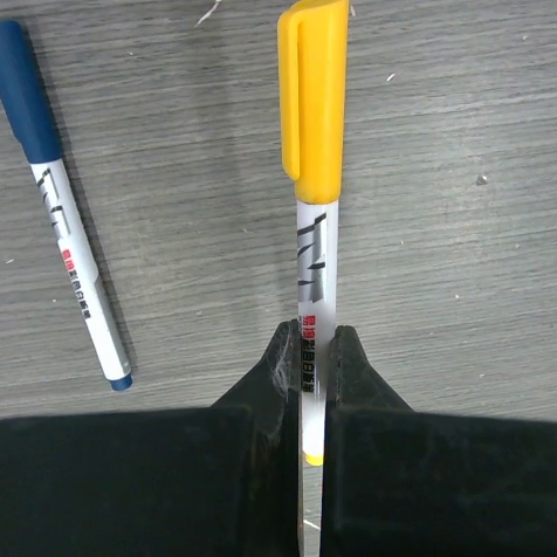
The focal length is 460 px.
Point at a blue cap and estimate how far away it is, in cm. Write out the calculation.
Pixel: (6, 48)
Edges: (2, 100), (41, 85)
Apparent span = sqrt((41 - 2)^2 + (100 - 85)^2) = 42 px
True span ≈ 1.3 cm
Depth = focal length * true span / apparent span = 460 * 1.3 / 42 = 14.2 cm
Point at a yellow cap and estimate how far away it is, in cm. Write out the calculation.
Pixel: (313, 29)
Edges: (280, 99), (343, 99)
Apparent span = 343 - 280 = 63 px
True span ≈ 1.3 cm
Depth = focal length * true span / apparent span = 460 * 1.3 / 63 = 9.5 cm
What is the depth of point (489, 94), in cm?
16.5
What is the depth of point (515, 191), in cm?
18.2
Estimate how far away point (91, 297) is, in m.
0.176
